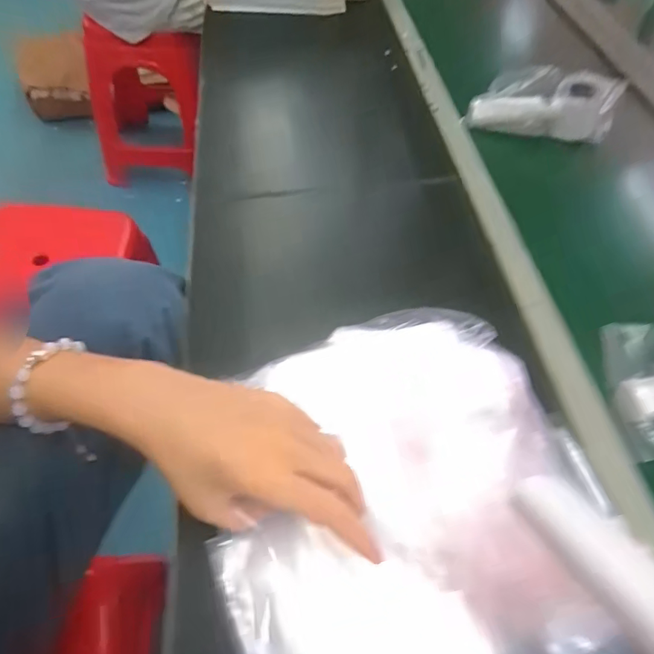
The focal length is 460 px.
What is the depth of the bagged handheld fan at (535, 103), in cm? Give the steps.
Edges: (470, 100), (613, 119)
Physical size ≈ 18.5 cm
Size in pixels = √((613 − 470)² + (119 − 100)²) = 144 px
Distance from the camera = focal length × physical size ÷ size in pixels = 460 × 18.5 ÷ 144 = 59.1 cm
